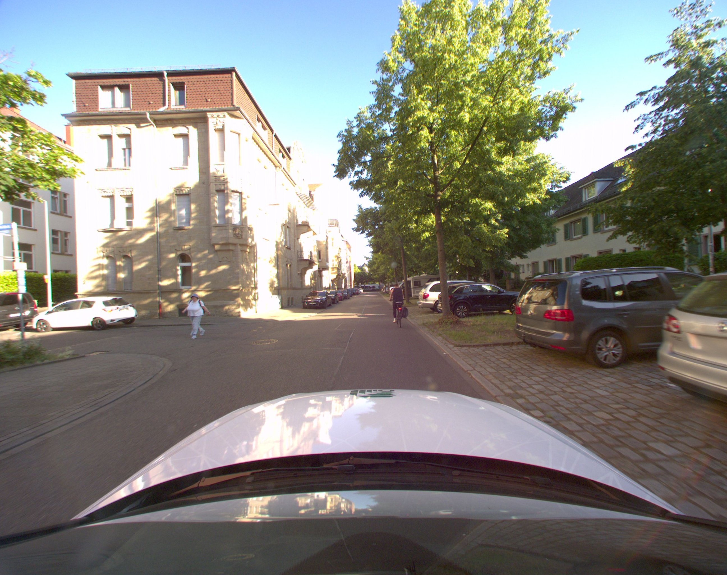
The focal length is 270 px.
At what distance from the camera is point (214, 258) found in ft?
52.6

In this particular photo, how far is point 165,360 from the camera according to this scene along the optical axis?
6625mm

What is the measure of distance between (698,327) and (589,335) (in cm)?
192

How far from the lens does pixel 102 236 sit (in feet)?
52.5

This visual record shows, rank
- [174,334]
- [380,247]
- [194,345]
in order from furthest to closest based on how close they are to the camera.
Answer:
[380,247] → [174,334] → [194,345]

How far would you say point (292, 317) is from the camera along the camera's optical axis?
15627 millimetres

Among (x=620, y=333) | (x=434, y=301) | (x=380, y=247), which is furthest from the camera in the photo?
(x=380, y=247)

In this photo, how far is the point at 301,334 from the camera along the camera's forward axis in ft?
30.0

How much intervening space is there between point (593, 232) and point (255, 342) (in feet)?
77.3

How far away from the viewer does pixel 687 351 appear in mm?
2900

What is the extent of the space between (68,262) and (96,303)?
19.3 metres

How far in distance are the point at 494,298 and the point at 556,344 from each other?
7.86 metres

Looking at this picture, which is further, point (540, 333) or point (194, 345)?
point (194, 345)

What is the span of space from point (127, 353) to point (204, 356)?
297 cm

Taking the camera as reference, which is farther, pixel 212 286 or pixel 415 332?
pixel 212 286

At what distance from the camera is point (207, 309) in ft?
34.2

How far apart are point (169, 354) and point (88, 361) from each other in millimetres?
1708

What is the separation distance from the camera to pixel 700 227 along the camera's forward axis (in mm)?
7112

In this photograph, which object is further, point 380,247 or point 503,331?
point 380,247

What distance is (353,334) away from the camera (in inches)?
336

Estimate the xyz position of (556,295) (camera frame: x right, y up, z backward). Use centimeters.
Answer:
(336, -17, -485)

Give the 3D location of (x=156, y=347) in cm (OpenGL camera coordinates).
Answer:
(-668, -191, -857)

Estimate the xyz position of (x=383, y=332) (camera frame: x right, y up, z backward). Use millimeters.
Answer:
(480, -1497, -8951)
